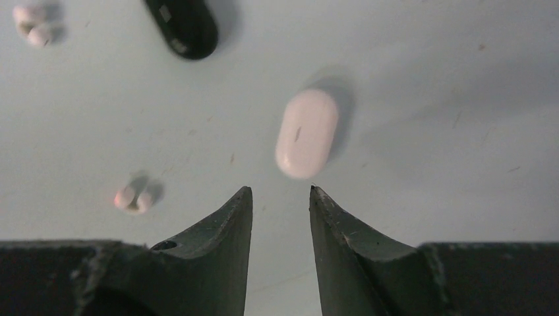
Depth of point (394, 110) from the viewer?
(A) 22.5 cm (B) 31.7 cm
A

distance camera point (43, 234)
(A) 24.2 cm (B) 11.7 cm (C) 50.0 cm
A

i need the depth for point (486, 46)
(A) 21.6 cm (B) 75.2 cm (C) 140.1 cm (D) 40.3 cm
A

